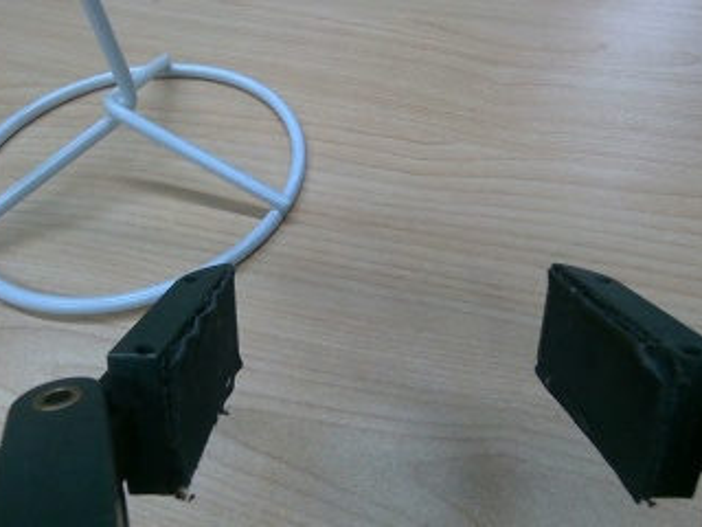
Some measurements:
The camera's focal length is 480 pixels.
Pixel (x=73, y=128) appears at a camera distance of 8 inches.
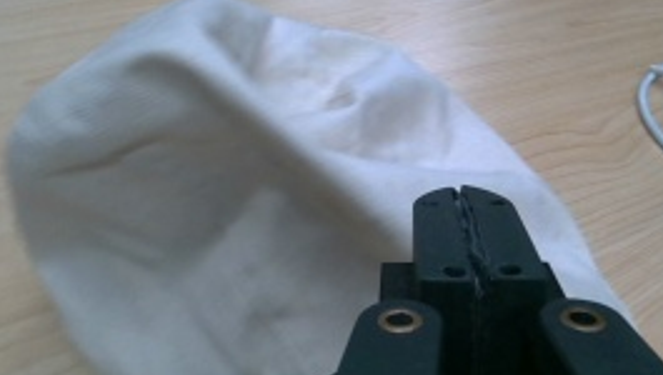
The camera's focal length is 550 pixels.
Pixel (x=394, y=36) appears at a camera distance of 15 inches.
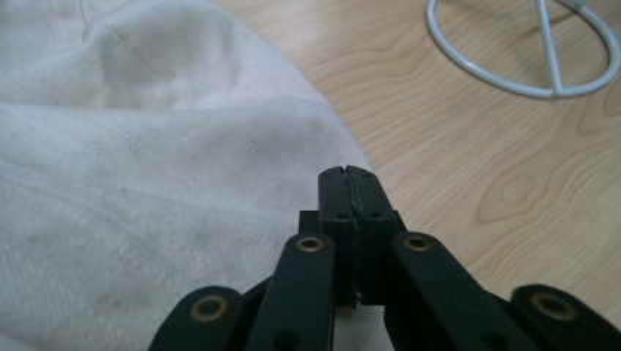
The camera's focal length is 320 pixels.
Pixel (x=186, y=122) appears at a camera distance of 6 inches.
